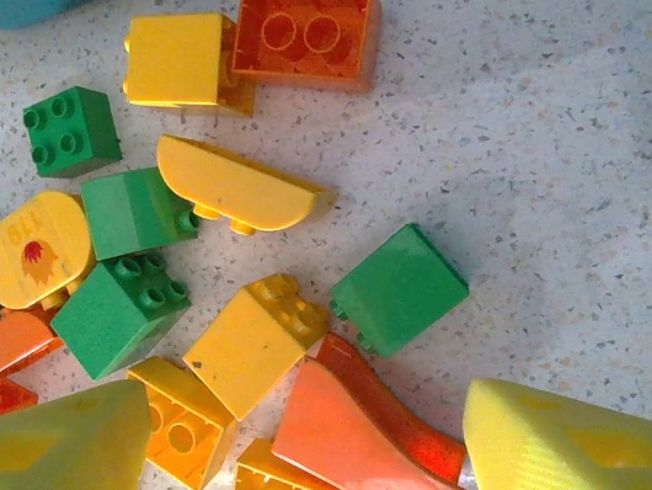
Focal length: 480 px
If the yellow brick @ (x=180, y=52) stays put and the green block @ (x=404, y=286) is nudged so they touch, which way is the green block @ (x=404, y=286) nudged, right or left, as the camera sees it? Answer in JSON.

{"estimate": "left"}

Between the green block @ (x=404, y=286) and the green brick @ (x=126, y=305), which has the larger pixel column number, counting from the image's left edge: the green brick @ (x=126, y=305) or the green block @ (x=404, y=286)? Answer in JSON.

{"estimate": "the green block"}

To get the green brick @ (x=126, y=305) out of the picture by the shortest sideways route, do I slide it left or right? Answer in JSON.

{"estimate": "left"}

